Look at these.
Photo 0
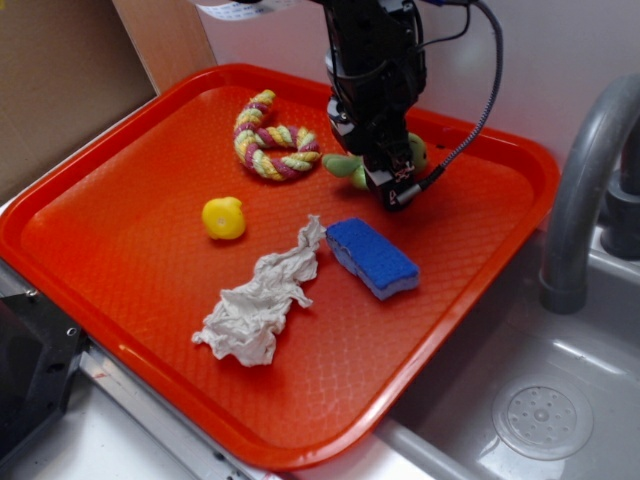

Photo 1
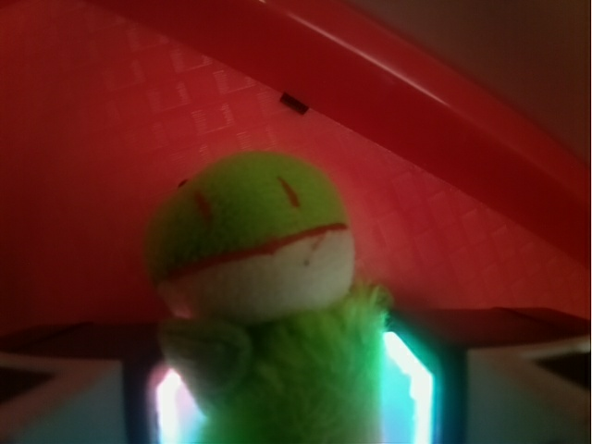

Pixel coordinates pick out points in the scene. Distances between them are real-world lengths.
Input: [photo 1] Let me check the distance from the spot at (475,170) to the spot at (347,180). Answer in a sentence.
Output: The 3D distance between the spot at (475,170) and the spot at (347,180) comes to 3.6 centimeters.
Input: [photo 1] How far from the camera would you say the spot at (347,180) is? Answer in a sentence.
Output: The distance between the camera and the spot at (347,180) comes out to 7.7 centimeters.
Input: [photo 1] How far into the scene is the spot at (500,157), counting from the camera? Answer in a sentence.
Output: The camera sees the spot at (500,157) at a depth of 7.5 centimeters.
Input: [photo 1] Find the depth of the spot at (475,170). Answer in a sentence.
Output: The distance between the lens and the spot at (475,170) is 7.9 centimeters.
